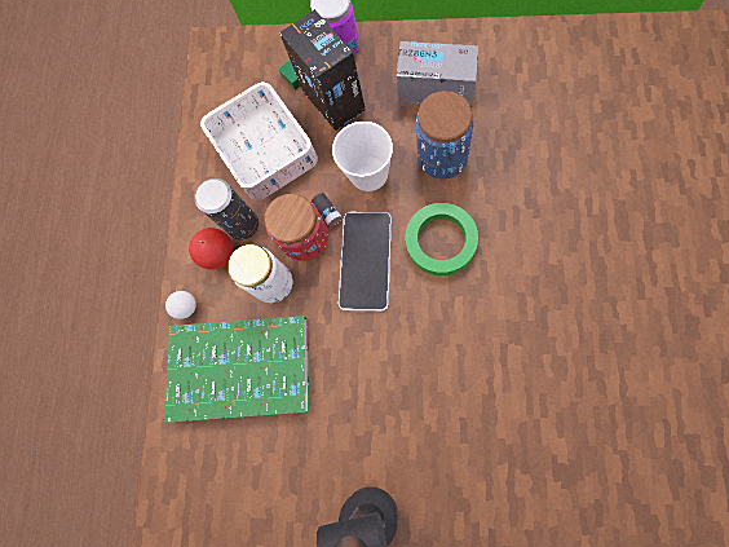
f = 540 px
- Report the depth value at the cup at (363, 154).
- roughly 89.6 centimetres
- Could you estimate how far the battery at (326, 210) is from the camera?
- roughly 86.5 centimetres
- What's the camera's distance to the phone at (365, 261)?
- roughly 85.6 centimetres
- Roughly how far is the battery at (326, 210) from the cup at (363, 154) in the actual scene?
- roughly 11.8 centimetres
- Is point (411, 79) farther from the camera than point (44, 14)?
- no
